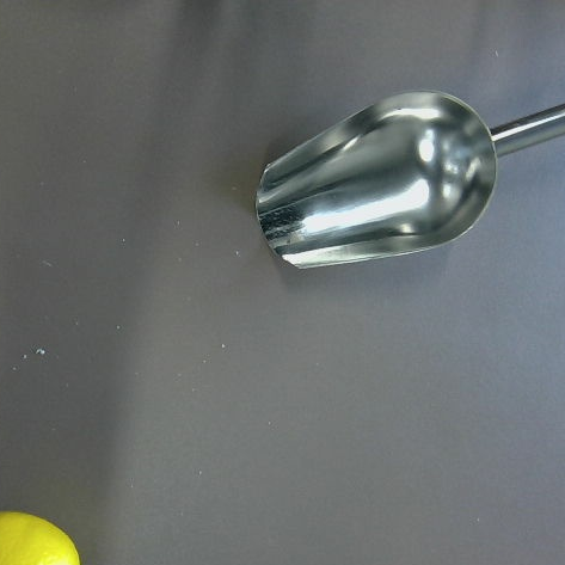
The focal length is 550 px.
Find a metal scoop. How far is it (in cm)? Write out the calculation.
Pixel: (381, 197)
Opposite edges: (433, 93), (461, 233)
Apparent span = sqrt((461 - 433)^2 + (233 - 93)^2) = 143 px
Physical span: about 8.9 cm
Distance from the camera = focal length * physical span / apparent span = 550 * 8.9 / 143 = 34.2 cm
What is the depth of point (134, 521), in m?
0.37
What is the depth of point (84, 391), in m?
0.36
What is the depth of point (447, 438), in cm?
38.5
